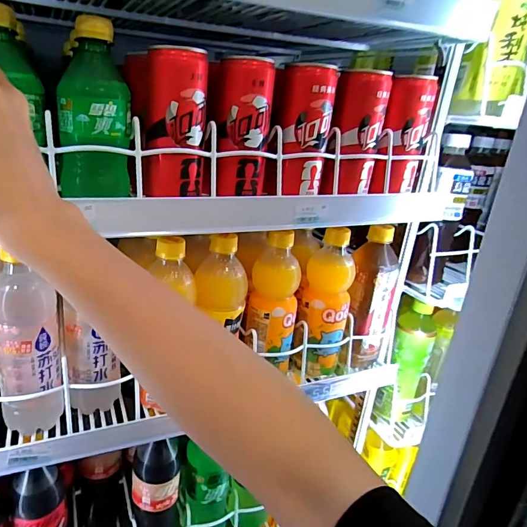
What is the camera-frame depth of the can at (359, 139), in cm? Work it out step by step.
Opposite edges: (368, 70), (346, 194)
Physical size across the line of sight ~ 14.4 cm
Size in pixels = sqrt((368 - 346)**2 + (194 - 70)**2) = 126 px
Focal length ~ 400 px
Distance from the camera = focal length * physical size / size in pixels = 400 * 14.4 / 126 = 45.7 cm
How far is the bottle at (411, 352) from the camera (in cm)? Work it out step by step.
Opposite edges: (418, 300), (404, 419)
Physical size across the line of sight ~ 19.9 cm
Size in pixels = sqrt((418 - 404)**2 + (419 - 300)**2) = 120 px
Distance from the camera = focal length * physical size / size in pixels = 400 * 19.9 / 120 = 66.3 cm
